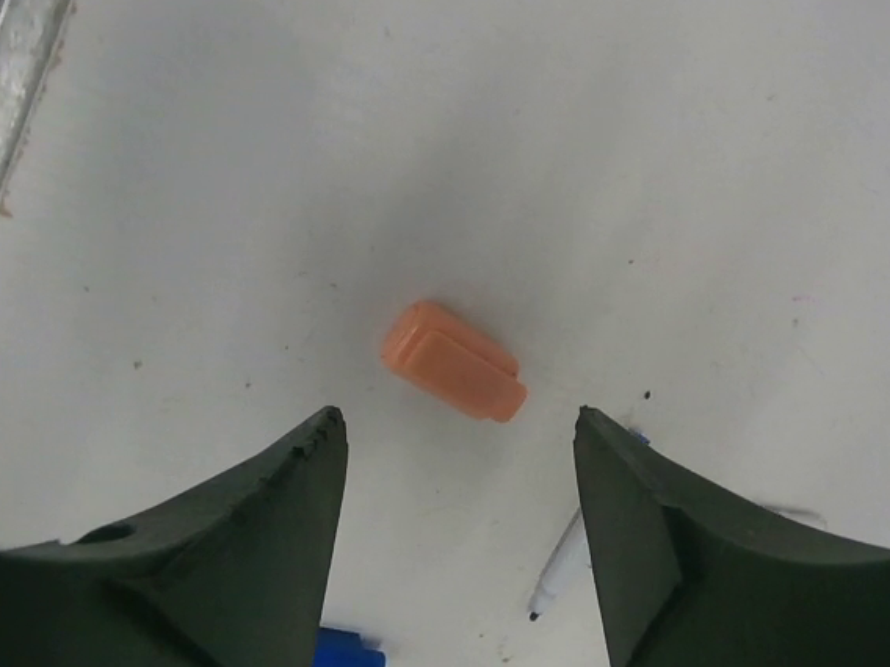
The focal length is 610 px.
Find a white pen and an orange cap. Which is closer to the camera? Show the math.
White pen: at (571, 558), depth ~ 23.9 cm
Orange cap: at (431, 349), depth ~ 17.3 cm
Compare the depths: 17.3 < 23.9
Closer: orange cap
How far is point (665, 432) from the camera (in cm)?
23.9
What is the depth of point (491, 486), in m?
0.219
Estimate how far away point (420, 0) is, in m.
0.157
